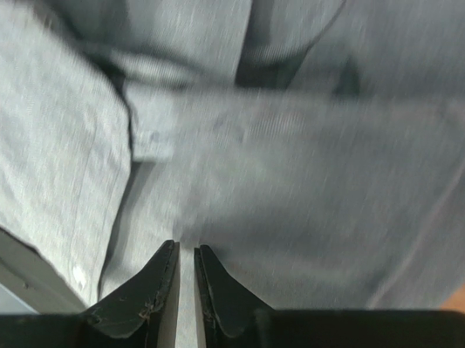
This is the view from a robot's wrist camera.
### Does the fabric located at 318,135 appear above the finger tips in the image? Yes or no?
Yes

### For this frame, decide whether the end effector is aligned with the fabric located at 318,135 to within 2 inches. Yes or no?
No

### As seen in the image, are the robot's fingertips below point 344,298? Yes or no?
No

